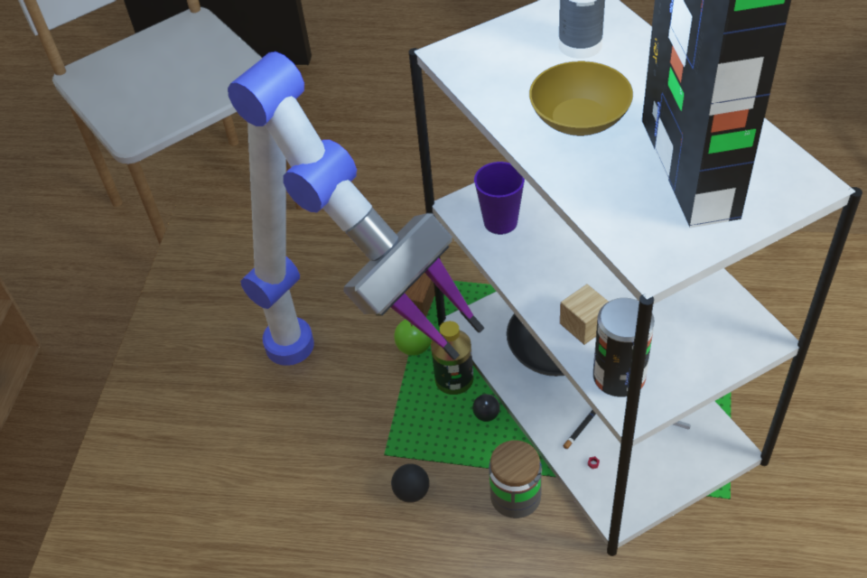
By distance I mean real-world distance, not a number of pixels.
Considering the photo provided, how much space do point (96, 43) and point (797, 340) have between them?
275.2cm

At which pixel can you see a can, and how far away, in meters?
[617,346], 1.198 meters

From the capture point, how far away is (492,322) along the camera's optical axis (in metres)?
1.715

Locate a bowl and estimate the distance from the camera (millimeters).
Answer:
[581,97], 1224 millimeters

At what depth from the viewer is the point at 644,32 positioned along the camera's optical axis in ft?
4.273

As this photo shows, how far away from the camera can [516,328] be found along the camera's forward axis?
5.475 ft

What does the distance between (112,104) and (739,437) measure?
5.448ft

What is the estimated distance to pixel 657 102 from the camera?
112.0 cm

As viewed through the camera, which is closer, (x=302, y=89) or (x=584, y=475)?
(x=302, y=89)

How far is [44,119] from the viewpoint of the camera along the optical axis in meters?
3.163

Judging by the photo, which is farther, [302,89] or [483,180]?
[483,180]

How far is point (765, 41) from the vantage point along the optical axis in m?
0.910

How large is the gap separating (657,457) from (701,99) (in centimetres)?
70.3

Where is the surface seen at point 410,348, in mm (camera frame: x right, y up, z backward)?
(-37, -95, -1666)

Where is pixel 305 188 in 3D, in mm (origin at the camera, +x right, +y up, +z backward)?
(-154, 121, -1243)

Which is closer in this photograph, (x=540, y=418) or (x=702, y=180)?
(x=702, y=180)

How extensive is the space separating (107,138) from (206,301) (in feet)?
2.486

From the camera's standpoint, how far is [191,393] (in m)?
1.688

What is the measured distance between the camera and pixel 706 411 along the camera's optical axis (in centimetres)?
157.7
